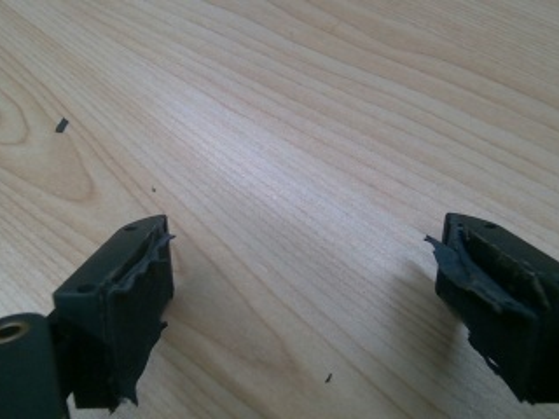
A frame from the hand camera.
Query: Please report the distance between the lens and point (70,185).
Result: 0.12 metres
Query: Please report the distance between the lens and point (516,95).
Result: 0.14 metres
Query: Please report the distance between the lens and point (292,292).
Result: 0.10 metres
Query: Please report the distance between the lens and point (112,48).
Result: 0.15 metres
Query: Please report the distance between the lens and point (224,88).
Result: 0.14 metres
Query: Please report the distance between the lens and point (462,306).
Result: 0.08 metres
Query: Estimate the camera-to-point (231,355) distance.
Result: 0.10 metres
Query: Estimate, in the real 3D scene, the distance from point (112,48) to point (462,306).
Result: 0.16 metres
